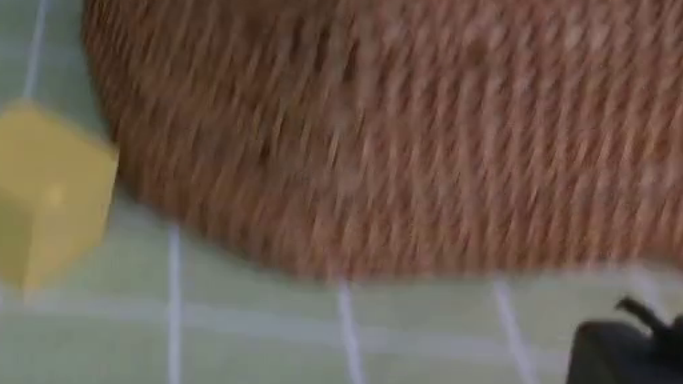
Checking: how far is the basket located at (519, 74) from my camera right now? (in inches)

12 in

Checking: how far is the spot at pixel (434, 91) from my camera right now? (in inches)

12 in

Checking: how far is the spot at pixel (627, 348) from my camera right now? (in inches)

4 in

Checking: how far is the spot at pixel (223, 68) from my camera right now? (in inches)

12 in

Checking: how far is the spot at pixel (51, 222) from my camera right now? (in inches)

12 in

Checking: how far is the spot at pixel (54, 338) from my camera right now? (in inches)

12 in

